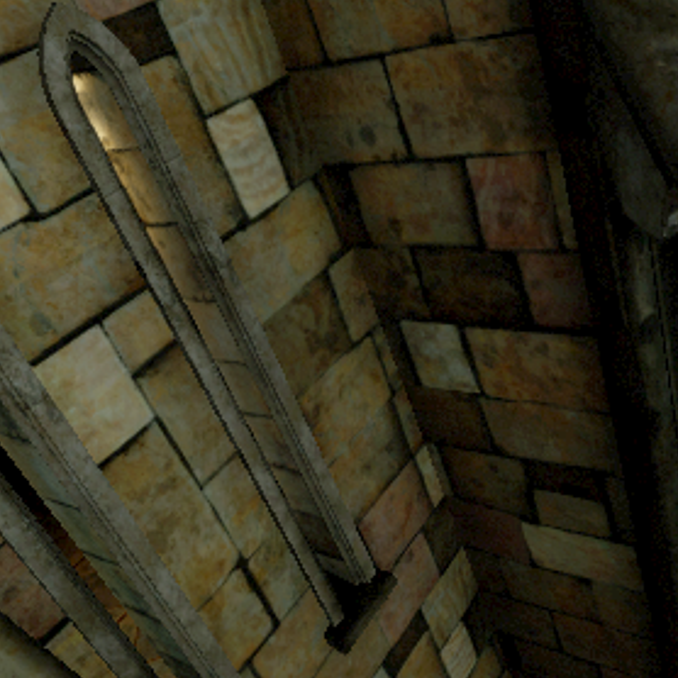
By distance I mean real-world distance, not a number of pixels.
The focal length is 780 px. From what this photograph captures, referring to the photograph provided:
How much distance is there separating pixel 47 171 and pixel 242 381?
1.28 meters

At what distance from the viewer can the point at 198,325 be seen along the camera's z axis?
3.69 m

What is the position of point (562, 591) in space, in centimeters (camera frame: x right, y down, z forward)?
(143, 160, 471)

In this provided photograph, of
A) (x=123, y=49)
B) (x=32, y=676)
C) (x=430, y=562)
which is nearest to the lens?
(x=32, y=676)

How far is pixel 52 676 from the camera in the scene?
248 cm

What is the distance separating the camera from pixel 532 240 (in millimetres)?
3344

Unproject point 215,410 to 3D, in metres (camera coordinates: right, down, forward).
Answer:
(-0.51, 0.32, 3.49)

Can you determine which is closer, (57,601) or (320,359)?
(57,601)

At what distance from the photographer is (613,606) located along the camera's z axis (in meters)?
4.48

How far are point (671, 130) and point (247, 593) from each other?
2.83 metres

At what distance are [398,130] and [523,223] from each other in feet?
2.25

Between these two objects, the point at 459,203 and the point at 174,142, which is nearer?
the point at 174,142

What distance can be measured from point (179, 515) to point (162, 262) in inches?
41.8

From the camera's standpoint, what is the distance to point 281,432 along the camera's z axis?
3.82 metres

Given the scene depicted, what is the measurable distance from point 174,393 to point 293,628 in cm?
145

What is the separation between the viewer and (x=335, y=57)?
3461 mm

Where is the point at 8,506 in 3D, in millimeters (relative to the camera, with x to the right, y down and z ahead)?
(-1099, 580, 2838)

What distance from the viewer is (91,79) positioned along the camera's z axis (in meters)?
3.10

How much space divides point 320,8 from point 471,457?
2.50 m

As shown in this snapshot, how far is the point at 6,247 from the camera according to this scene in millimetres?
2818

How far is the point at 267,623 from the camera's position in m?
3.82

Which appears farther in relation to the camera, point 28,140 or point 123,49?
point 123,49

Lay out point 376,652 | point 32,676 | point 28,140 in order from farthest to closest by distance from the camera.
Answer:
point 376,652 → point 28,140 → point 32,676
